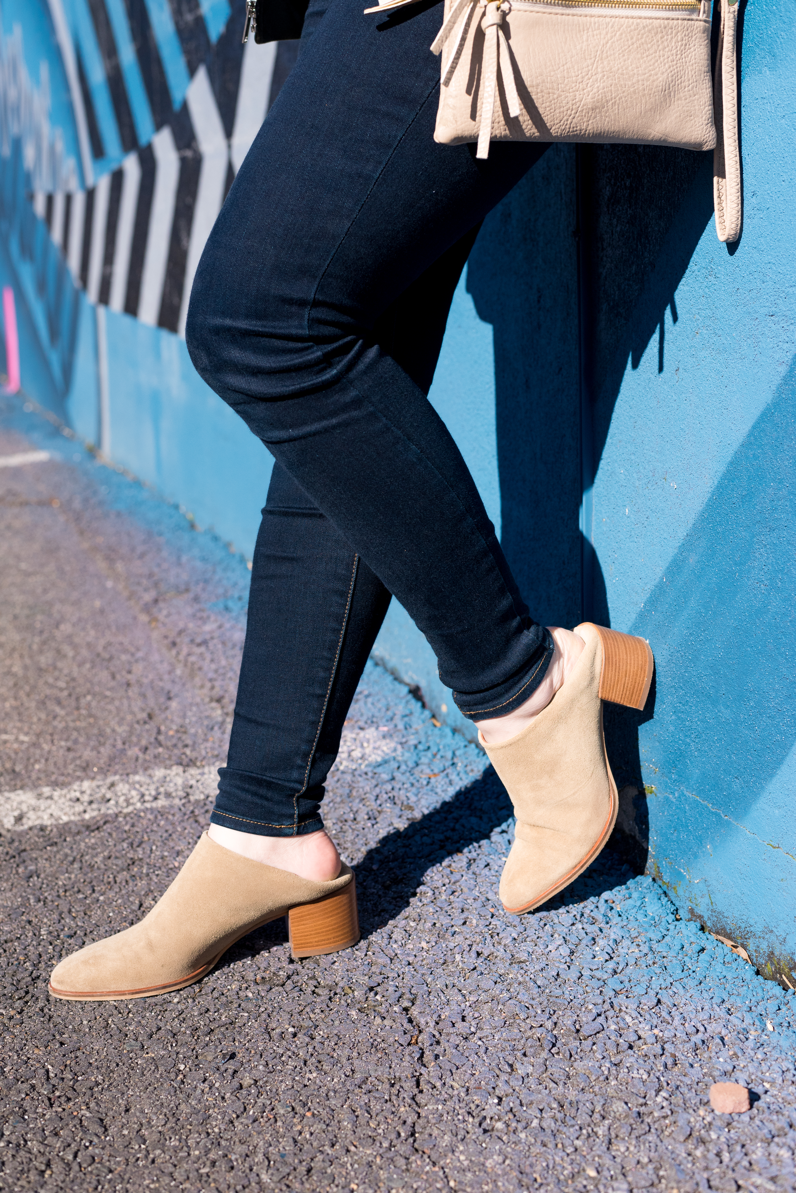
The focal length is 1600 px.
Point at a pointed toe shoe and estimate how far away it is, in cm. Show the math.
Position in the image: (209, 926)
Edge pixels: (51, 976), (352, 880)
Span in the image = √((352 - 51)² + (976 - 880)²) = 316 px
Physical span ≈ 24.0 cm
Distance = focal length × physical span / span in the image = 1600 × 24.0 / 316 = 121.5 cm
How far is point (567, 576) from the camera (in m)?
1.397
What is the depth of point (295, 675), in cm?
120.7
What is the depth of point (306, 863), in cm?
122.0
